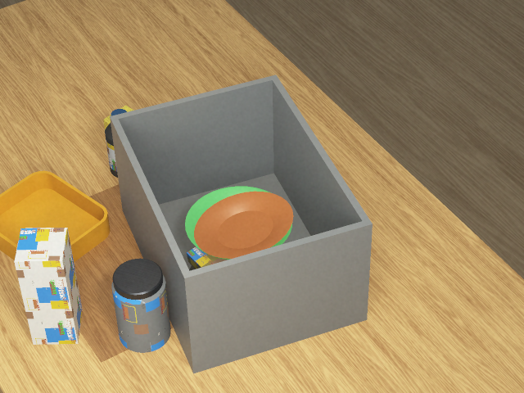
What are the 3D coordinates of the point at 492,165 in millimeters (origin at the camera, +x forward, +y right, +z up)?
(3614, 679, 91)

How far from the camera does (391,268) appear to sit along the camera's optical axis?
209.1 centimetres

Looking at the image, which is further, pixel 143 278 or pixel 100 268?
pixel 100 268

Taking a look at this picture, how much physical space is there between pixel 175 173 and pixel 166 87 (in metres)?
0.34

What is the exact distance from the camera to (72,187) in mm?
2194

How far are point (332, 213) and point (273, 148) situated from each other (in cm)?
27.8

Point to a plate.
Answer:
[243, 224]

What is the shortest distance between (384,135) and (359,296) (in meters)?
1.81

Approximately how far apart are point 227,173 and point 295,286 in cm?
40.2

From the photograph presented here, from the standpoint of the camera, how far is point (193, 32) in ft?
8.55

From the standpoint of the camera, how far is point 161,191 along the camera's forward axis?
2197 millimetres

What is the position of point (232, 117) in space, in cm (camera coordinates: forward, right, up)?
(214.4, -5.1, 13.8)

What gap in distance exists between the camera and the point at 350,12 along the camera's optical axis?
13.781 ft

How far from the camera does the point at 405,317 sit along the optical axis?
2.01 m

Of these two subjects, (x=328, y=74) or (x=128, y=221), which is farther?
(x=328, y=74)

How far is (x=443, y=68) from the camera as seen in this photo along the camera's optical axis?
155.99 inches

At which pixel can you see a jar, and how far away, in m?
(141, 305), 1.883 m

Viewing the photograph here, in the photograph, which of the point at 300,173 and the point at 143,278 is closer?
the point at 143,278

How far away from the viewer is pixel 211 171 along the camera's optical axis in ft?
7.25
